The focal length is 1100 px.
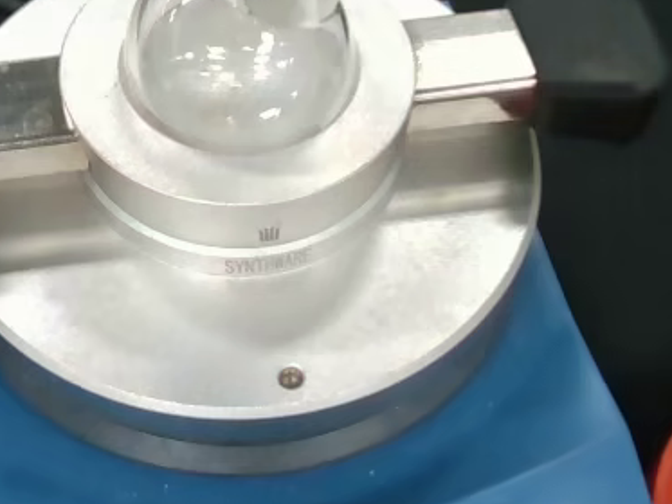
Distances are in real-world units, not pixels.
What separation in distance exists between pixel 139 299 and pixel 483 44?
3.83 inches

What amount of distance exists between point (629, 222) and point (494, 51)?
14.3cm

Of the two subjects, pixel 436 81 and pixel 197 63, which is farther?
pixel 436 81

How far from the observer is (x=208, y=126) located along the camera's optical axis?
22.6 centimetres

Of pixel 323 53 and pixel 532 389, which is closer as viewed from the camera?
pixel 323 53

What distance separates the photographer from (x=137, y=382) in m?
0.23

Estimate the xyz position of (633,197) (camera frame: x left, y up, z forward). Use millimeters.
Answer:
(-102, 19, 380)

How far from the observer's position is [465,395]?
0.879 ft

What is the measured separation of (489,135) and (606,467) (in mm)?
82

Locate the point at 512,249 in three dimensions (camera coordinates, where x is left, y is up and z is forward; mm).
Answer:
(-40, 1, 252)

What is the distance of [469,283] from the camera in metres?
0.25

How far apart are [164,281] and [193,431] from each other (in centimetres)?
3.3

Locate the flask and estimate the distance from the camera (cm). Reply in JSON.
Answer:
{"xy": [247, 35], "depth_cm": 22.3}

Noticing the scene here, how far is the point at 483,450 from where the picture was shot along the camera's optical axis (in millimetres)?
260

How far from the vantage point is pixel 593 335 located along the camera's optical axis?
0.35 metres

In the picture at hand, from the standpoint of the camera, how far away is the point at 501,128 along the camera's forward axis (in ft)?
0.86

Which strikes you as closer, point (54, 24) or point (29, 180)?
point (29, 180)

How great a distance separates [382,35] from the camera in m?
0.25
